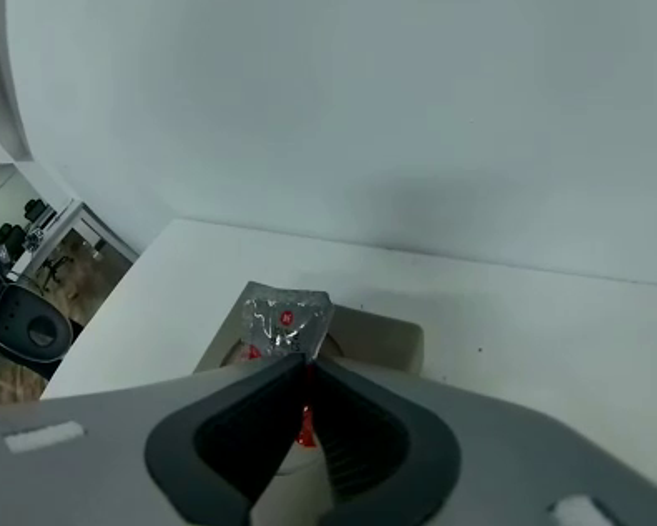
### What is the distance between the camera and pixel column 509, row 392? Tell me briefly.
5.4 in, roughly.

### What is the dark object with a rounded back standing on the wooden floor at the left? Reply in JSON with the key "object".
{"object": "chair"}

### Is the gap between the camera and the small silver packet at column 285, row 317 smaller than 3 in?
Nope.

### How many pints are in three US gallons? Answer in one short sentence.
There are 24 US pints in three US gallons.

### does the camera sit more than 3 in from pixel column 360, row 64
Yep.

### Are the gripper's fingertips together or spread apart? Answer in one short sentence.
The fingertips are close together.

### distance pixel column 360, row 64 and pixel column 321, row 227
Tell me briefly.
roughly 6.5 in

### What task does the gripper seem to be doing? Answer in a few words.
Handling a small packet over a container

